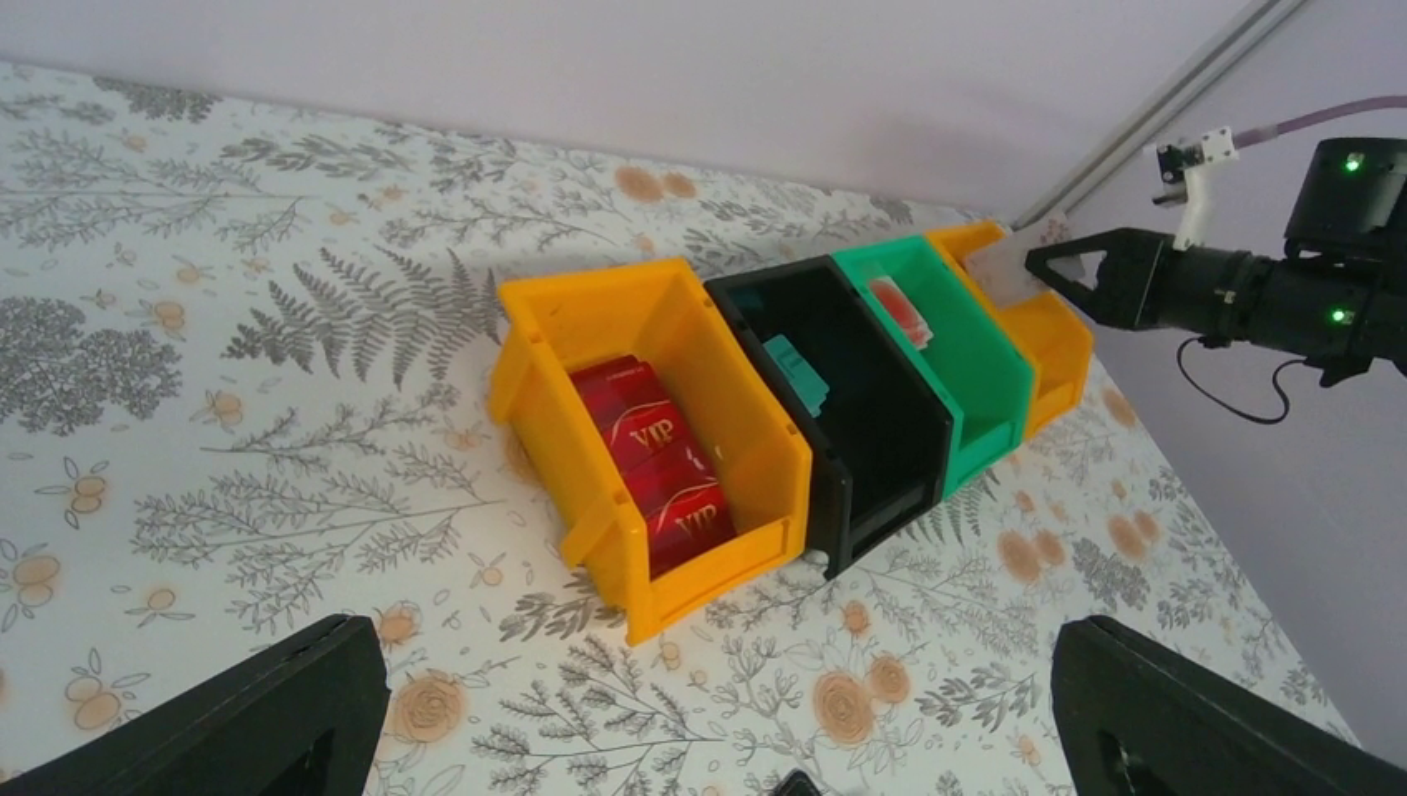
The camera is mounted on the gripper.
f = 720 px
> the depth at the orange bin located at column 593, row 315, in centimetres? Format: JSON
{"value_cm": 40.4}
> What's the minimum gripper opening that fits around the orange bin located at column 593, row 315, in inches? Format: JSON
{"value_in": 5.0}
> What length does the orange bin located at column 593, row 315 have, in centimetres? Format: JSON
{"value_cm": 18.4}
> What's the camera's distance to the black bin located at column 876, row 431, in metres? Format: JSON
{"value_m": 0.495}
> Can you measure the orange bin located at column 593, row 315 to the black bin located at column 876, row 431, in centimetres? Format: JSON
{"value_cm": 21.4}
